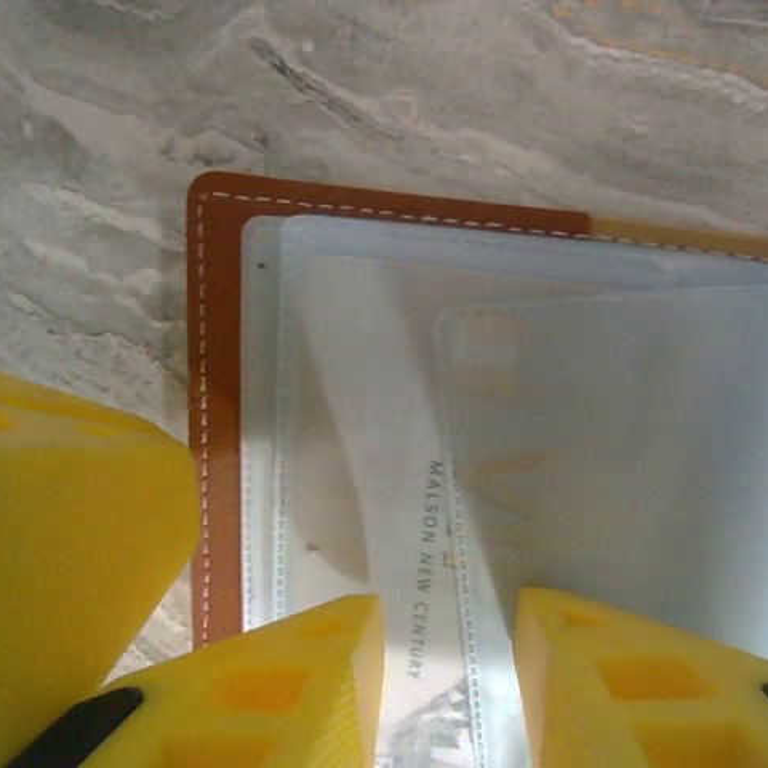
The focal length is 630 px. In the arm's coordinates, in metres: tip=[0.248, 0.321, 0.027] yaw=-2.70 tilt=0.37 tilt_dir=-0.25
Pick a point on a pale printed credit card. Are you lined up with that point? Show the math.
Pale printed credit card: pixel (413, 530)
Spot straight below the gripper: (465, 595)
Gap right in the picture ≈ -0.008 m
Gap up in the picture ≈ 0.011 m
Picture right, in the arm's axes = (cos(yaw), sin(yaw)) = (cos(-2.70), sin(-2.70)) = (-0.904, -0.427)
Picture up, in the arm's axes = (-sin(yaw), cos(yaw)) = (0.427, -0.904)
Move = gap right × picture right + gap up × picture up = -0.008 × (-0.904, -0.427) + 0.011 × (0.427, -0.904) = (0.012, -0.007) m
Goal = tip + move = (0.248, 0.321) + (0.012, -0.007) = (0.260, 0.314) m
Distance to move = √(0.012² + (-0.007)²) = 0.014 m
Lined up (within 0.02 m)? 0.014 < 0.02, so yes
